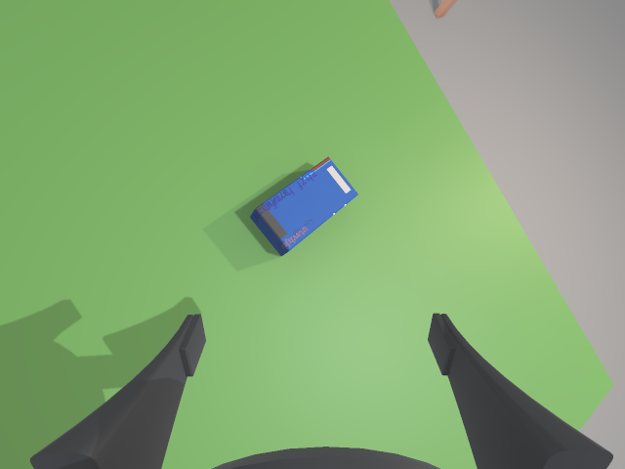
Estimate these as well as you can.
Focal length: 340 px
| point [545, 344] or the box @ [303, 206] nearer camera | the box @ [303, 206] |
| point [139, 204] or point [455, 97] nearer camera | point [139, 204] |
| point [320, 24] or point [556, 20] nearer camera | point [320, 24] |
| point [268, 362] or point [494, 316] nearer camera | point [268, 362] |
